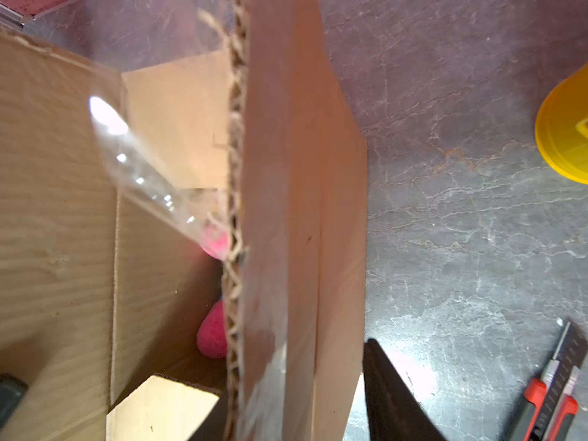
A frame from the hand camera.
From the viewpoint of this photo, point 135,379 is 17.6 cm away.
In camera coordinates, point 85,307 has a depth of 15.2 cm.
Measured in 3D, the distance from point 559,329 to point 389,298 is 13.6 cm.
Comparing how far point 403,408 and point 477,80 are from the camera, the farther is point 477,80.
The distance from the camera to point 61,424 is 15.0 cm.
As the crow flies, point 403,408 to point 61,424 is 18.7 cm.
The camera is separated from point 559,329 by 19.4 cm.
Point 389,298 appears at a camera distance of 24.8 cm.
